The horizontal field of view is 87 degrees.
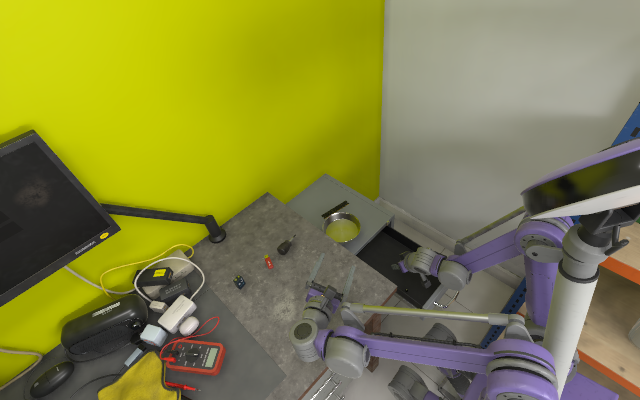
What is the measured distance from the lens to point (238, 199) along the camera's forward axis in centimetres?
127.1

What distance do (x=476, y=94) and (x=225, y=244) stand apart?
1098mm

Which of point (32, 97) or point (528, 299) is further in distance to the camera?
point (528, 299)

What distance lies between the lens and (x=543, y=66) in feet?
3.517

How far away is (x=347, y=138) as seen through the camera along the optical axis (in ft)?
5.241

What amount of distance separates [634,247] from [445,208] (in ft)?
3.218

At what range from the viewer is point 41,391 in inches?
35.37

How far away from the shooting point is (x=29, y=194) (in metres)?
0.715

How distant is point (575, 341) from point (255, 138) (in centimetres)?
102.1

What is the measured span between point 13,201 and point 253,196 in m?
0.727

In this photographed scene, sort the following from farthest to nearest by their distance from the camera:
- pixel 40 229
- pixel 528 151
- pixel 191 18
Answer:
pixel 528 151 > pixel 191 18 > pixel 40 229

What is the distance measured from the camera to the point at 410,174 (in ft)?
5.984

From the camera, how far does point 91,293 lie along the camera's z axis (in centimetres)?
101.5

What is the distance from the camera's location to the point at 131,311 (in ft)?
3.165

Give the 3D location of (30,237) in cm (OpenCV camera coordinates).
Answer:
(-65.2, 8.4, 75.6)

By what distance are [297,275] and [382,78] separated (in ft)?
3.329

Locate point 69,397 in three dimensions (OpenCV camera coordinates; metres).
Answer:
(-0.675, 0.532, 0.905)

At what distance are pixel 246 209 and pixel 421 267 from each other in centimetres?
68.0

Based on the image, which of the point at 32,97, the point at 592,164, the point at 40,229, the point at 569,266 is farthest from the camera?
the point at 40,229

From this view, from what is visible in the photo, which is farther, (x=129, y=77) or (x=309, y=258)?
(x=309, y=258)

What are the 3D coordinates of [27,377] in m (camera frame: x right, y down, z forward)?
(-0.831, 0.504, 0.954)

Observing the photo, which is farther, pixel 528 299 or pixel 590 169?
pixel 528 299

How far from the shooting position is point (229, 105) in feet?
3.446
